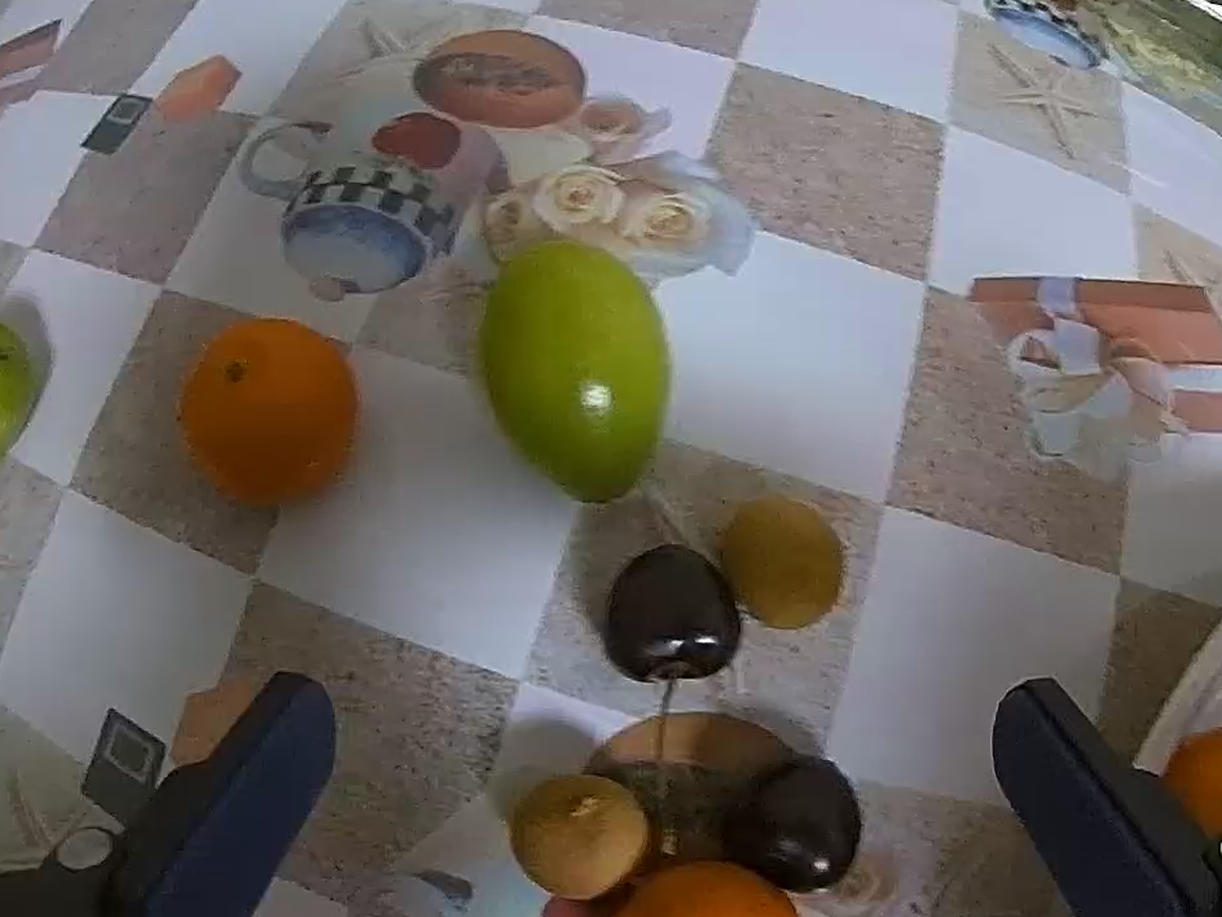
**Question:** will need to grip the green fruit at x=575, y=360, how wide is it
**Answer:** 0.038m

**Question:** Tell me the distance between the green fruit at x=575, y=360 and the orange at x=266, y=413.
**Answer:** 0.063m

